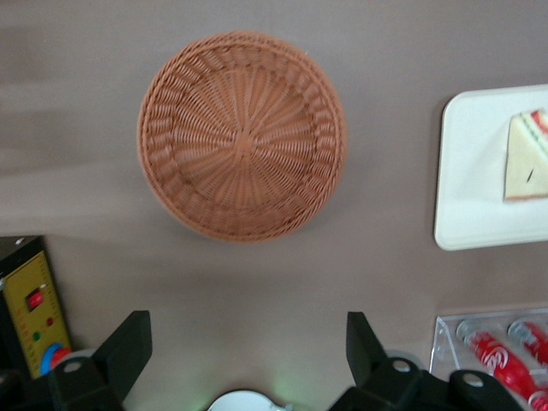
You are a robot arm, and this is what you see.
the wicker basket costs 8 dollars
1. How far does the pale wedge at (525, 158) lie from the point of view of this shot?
517 millimetres
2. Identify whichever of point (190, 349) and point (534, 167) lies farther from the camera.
Point (190, 349)
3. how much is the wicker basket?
it costs 8 dollars.
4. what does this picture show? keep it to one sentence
a top-down view of a grey surface with a round wicker basket, a white tray holding a pale wedge of food, some red bottles in a clear container and a yellow and black control box, with dark gripper parts at the bottom edge.
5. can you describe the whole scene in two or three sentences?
a robot's camera looks down at a plain grey surface with a round brown wicker basket near the top. on the right there's a white tray with a pale wedge-shaped piece of food, and below it a clear container with red bottles. a yellow and black box with buttons sits at the left edge, and black gripper fingers poke in from the bottom.
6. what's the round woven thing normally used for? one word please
storage
